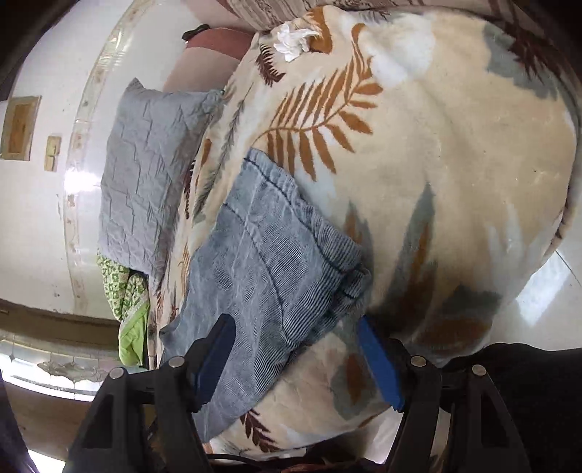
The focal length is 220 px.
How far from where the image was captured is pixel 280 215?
154 millimetres

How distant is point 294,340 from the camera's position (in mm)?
125

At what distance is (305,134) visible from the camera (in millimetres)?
165

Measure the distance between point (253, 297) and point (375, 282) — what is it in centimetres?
9.6

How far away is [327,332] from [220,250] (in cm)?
14.3

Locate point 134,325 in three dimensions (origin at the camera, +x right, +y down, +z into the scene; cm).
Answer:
(-65.5, 28.4, 71.1)

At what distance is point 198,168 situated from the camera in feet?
1.47

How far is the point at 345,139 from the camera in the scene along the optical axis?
0.13 m

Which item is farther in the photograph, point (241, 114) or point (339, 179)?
point (241, 114)

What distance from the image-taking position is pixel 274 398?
0.528 ft

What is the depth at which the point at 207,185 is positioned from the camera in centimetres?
33.4

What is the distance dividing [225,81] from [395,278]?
0.69m

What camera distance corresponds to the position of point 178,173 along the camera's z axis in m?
0.49

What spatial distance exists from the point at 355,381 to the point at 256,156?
0.19 metres

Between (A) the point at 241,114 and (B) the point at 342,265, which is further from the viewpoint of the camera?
(A) the point at 241,114

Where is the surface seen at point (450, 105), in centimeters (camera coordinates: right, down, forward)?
(8.1, -7.8, 7.4)

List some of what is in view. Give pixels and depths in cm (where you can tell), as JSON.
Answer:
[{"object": "jeans", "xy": [269, 251], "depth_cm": 16.0}, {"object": "crumpled white tissue", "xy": [294, 40]}, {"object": "tiled floor", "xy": [545, 291]}, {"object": "blanket", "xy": [454, 164], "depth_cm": 7.8}]

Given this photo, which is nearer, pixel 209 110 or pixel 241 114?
pixel 241 114
